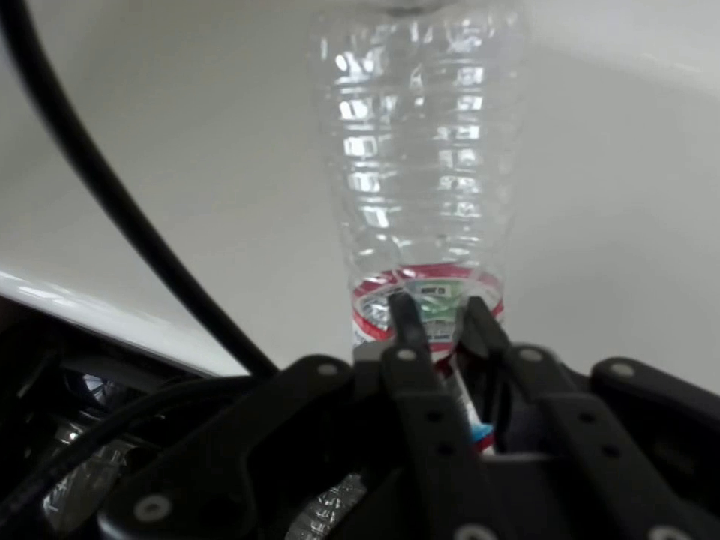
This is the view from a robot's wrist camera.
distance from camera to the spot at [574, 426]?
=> 10 centimetres
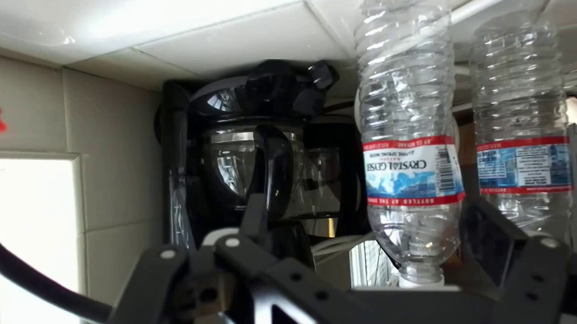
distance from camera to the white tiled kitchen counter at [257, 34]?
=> 28 centimetres
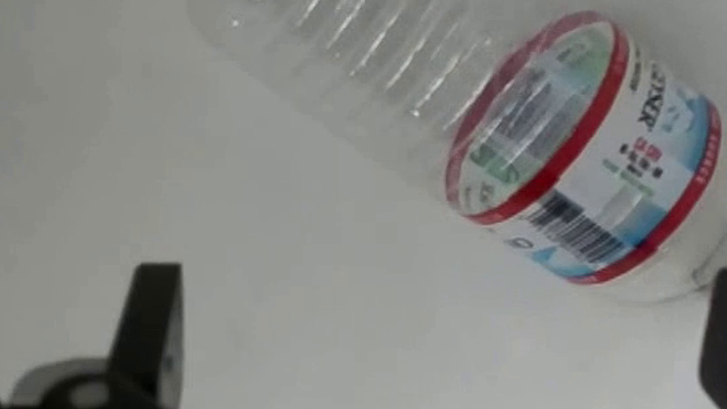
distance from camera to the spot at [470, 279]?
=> 34 centimetres
